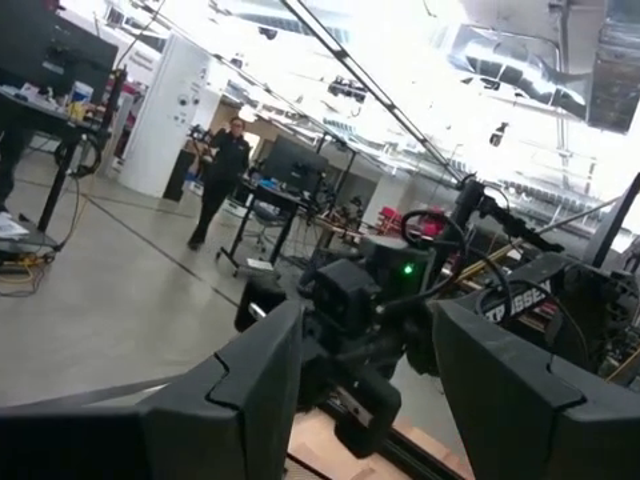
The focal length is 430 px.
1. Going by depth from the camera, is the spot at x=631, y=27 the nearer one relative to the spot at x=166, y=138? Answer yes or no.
yes
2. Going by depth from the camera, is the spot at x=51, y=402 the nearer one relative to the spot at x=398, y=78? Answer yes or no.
yes
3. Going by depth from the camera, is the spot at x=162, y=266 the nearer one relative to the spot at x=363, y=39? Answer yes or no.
yes
